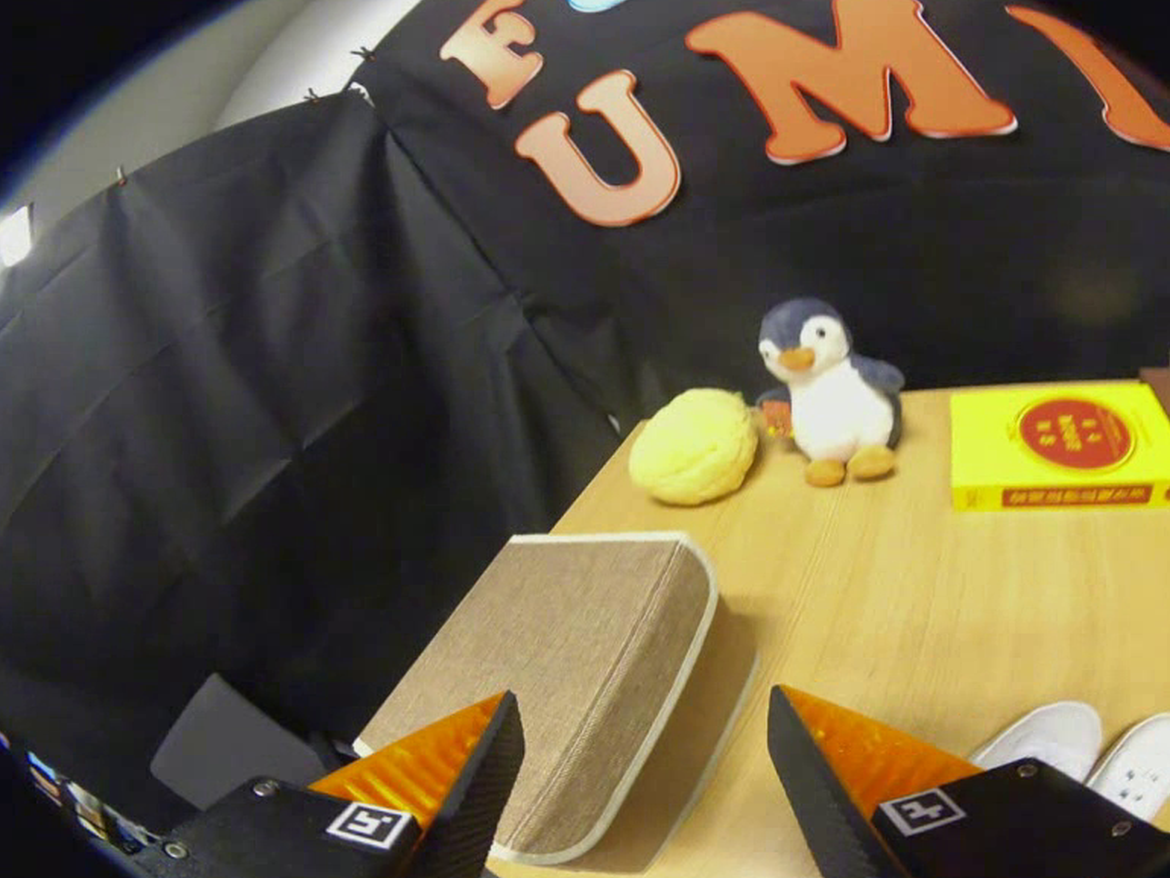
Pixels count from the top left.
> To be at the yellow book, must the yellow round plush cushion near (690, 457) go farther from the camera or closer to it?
closer
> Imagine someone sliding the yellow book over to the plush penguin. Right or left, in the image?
left
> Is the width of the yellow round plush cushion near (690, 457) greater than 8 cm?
yes
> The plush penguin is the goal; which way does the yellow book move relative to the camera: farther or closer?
farther
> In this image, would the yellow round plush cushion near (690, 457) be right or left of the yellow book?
left
